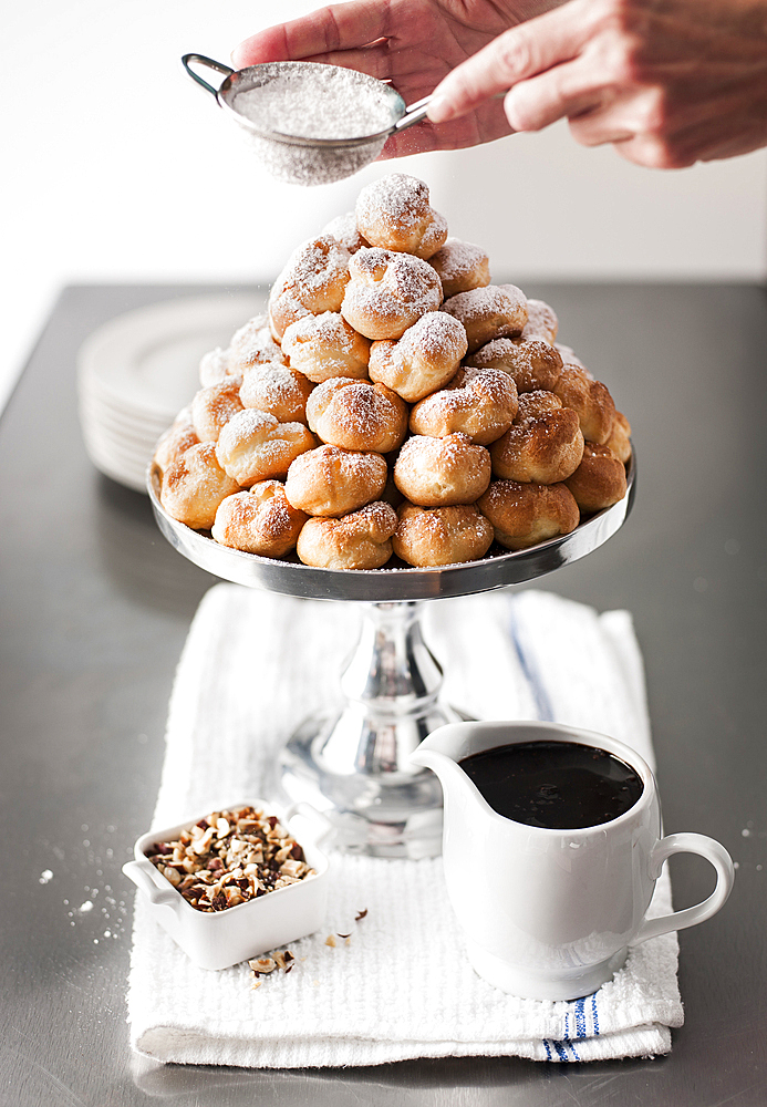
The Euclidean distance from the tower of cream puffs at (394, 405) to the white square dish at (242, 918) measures 9.7 inches.
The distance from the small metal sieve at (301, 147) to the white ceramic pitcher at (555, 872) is 13.3 inches.
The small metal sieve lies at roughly 27.8 inches from the camera.
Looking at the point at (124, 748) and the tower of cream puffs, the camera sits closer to the tower of cream puffs.
